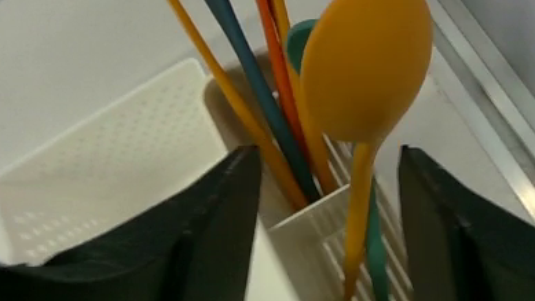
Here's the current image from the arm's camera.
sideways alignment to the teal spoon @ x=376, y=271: 1.8 cm right.
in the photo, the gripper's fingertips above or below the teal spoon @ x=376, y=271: Above.
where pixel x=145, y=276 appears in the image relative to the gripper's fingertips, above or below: Below.
